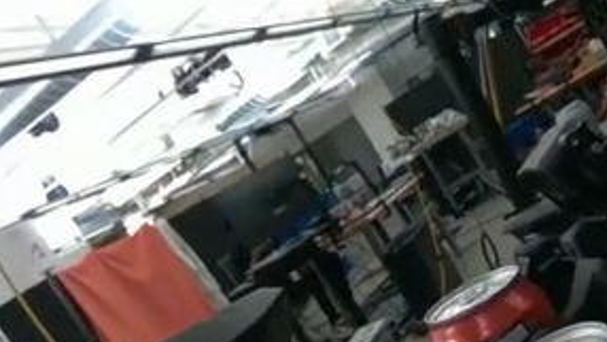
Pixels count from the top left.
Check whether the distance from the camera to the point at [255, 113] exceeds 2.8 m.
yes

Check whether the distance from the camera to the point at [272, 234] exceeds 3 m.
yes

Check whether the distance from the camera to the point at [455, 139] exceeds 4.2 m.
yes

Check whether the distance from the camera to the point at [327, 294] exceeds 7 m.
no

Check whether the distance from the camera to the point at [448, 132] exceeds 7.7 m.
no

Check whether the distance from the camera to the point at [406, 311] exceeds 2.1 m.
yes

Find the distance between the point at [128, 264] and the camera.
approximately 5.32 m

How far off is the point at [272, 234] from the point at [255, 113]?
approximately 1.15 m

